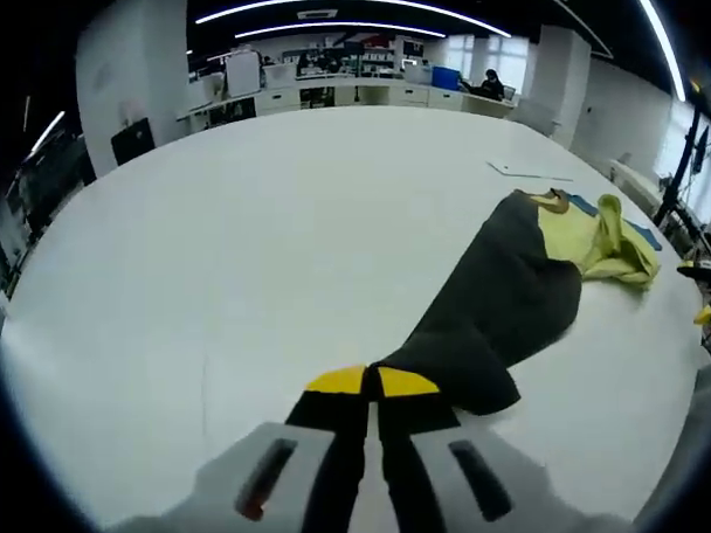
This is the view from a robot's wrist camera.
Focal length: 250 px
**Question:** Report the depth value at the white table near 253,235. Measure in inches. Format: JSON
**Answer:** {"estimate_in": 10.9}

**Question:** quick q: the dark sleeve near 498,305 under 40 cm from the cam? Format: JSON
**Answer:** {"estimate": true}

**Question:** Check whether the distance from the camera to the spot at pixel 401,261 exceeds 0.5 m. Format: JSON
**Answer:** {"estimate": false}

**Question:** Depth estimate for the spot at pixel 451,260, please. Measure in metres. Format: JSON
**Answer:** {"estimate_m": 0.230}

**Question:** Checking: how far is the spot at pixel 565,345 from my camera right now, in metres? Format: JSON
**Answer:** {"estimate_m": 0.158}

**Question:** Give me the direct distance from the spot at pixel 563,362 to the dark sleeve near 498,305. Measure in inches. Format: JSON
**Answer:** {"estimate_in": 3.4}

